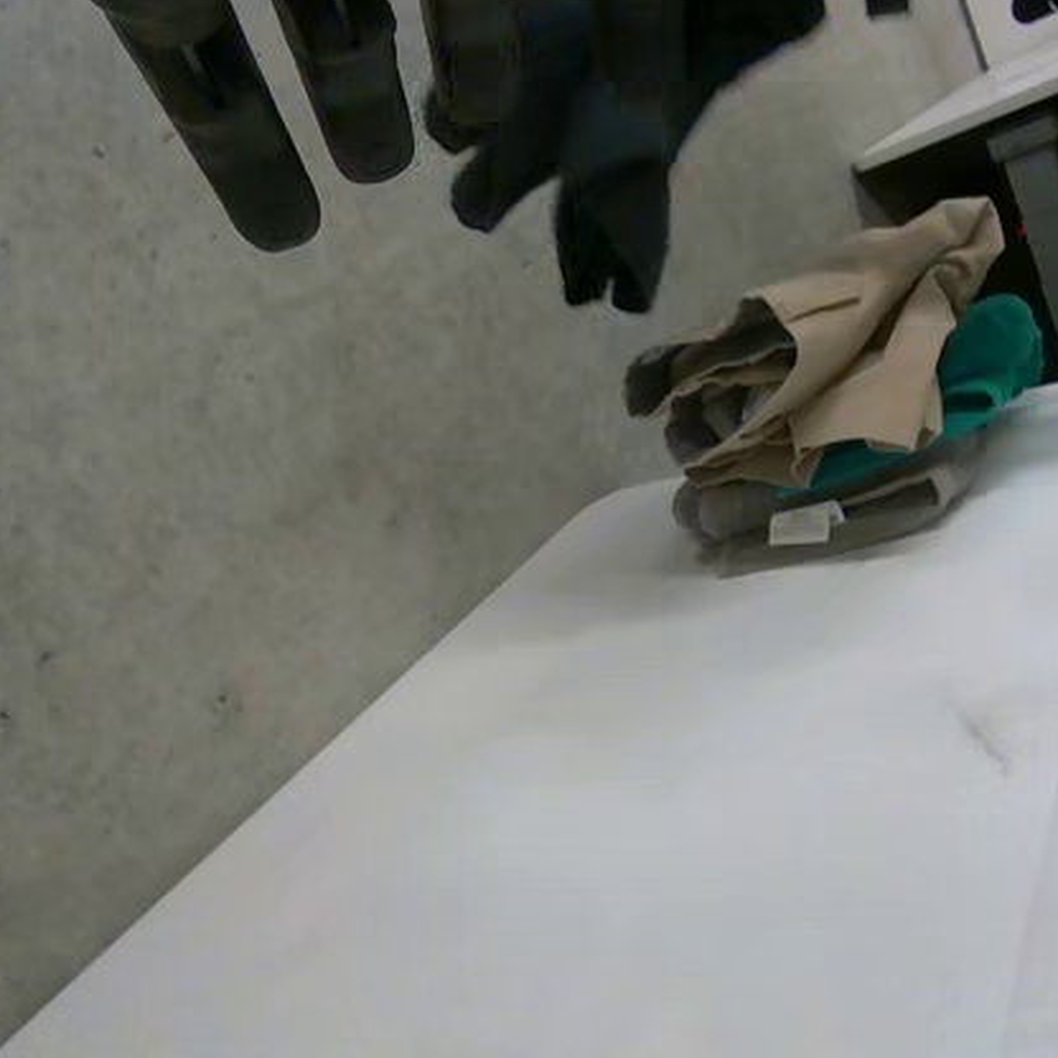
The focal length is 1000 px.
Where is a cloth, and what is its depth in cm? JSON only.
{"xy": [850, 334], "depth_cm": 58.2}
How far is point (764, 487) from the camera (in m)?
0.676
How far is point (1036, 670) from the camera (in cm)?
45.2
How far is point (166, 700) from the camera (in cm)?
65.6
